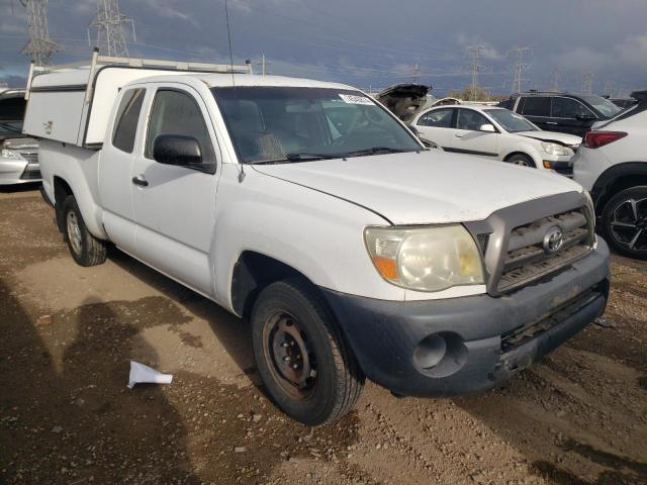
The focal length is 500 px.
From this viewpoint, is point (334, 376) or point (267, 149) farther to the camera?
point (267, 149)

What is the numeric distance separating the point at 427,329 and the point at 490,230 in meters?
0.56

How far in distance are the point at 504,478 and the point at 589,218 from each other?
60.0 inches

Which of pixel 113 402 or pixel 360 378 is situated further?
pixel 113 402

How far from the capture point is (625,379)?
10.4 feet

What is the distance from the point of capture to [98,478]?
7.93ft

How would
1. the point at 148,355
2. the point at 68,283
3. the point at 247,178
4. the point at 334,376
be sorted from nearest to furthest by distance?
the point at 334,376, the point at 247,178, the point at 148,355, the point at 68,283

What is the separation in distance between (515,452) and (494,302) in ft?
2.99

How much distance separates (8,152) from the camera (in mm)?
9414

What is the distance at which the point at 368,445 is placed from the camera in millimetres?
2631

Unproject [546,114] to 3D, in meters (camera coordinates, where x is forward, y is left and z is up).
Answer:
(11.55, -5.17, 2.96)

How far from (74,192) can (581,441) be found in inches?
183

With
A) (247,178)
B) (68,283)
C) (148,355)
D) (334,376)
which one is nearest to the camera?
(334,376)

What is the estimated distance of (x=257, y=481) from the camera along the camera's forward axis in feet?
7.88

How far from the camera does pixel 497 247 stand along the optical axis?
7.36ft

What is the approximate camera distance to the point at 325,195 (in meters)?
2.43

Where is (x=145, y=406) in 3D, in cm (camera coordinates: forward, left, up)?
(298, 107, -98)

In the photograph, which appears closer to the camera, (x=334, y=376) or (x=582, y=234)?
(x=334, y=376)

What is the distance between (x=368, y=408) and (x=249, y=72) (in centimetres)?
435

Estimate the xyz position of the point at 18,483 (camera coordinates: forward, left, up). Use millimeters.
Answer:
(2385, 1459, -1154)

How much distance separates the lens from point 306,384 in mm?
2691

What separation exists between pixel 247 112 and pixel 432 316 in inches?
74.6

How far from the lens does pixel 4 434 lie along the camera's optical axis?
2721 mm
